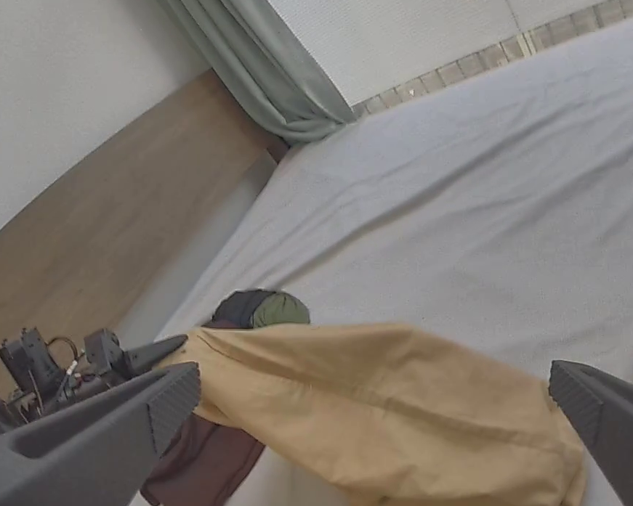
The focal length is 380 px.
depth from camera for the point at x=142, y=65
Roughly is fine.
That's 1.20 m.
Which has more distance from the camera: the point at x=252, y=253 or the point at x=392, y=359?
The point at x=252, y=253 is further away.
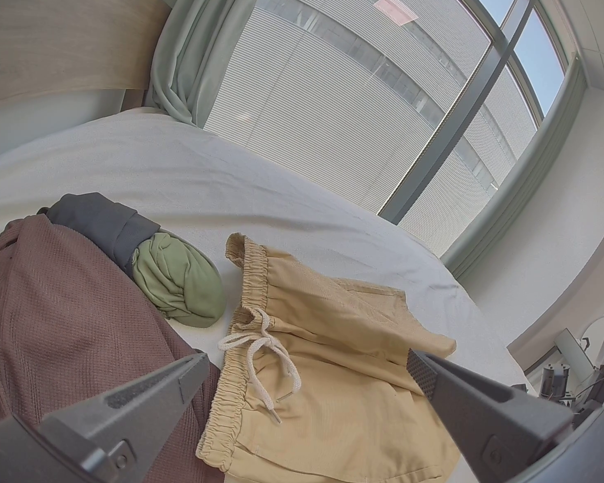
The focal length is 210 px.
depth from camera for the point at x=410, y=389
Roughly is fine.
That's 0.28 m.
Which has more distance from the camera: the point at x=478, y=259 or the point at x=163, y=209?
The point at x=478, y=259 is further away.
